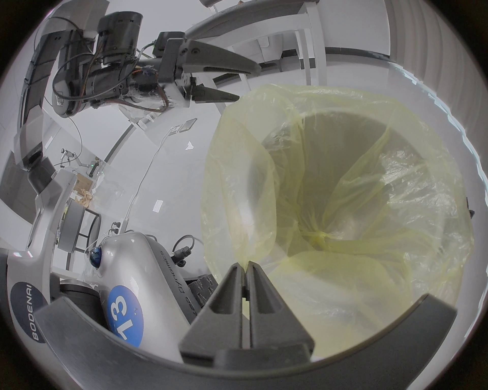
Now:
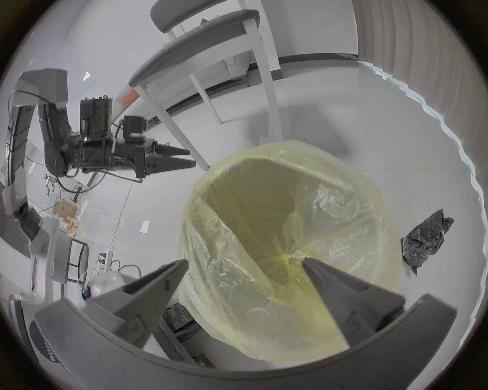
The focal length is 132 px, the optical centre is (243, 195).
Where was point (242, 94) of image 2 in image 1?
[275, 78]
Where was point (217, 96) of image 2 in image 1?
[248, 78]
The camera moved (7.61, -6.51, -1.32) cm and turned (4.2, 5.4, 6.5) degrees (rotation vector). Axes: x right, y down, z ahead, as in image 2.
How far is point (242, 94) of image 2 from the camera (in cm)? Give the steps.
In image 1: (275, 78)
Lens distortion: too large to triangulate
Depth by eye ~ 90.6 cm
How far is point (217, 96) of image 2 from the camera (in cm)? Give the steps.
In image 1: (248, 78)
Lens distortion: too large to triangulate
Depth by eye ~ 109.4 cm
